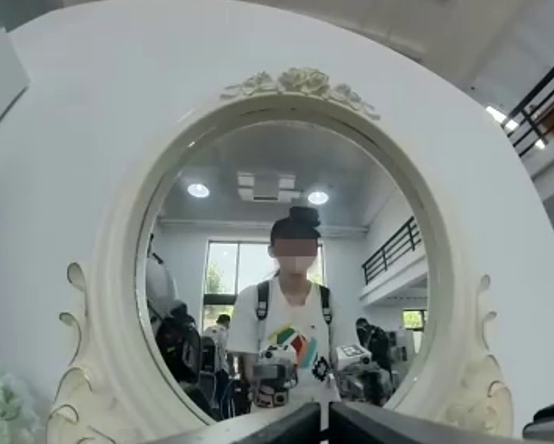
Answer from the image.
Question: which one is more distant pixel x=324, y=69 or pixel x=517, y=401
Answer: pixel x=324, y=69

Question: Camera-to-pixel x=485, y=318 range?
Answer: 0.255 m

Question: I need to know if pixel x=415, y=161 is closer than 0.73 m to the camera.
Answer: yes

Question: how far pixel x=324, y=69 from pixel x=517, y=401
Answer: 0.808 m

